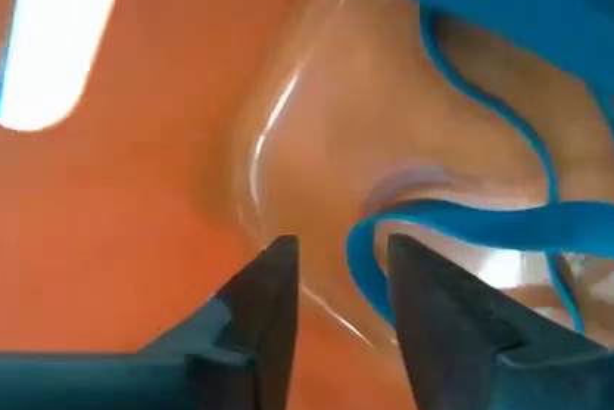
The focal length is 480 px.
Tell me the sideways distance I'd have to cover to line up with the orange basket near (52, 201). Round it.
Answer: Left 3 inches
